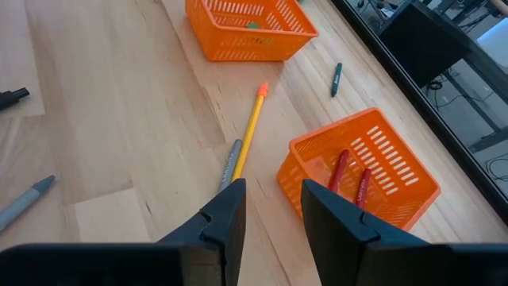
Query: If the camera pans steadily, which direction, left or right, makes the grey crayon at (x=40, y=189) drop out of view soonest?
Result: right
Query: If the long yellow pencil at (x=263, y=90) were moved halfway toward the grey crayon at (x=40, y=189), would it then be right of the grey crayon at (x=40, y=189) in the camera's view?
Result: yes
